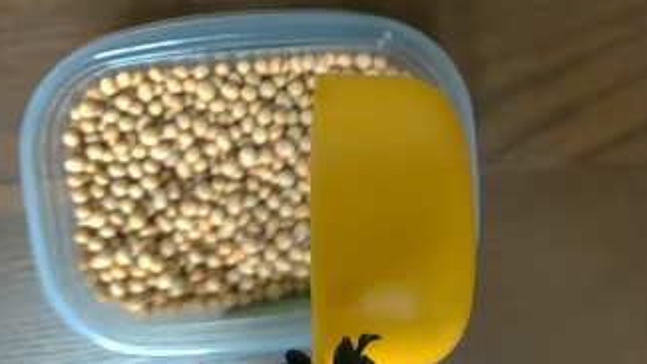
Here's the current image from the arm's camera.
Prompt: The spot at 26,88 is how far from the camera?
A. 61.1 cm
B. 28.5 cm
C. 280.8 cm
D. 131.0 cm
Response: B

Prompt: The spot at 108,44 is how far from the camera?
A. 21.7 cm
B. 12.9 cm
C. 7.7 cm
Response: A

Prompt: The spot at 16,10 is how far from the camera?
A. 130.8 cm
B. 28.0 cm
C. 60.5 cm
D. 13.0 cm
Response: B

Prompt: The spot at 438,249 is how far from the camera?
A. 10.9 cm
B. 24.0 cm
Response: A

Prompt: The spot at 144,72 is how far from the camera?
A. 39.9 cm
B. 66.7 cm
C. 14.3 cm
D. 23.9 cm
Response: D

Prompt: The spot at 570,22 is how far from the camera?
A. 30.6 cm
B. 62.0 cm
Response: A

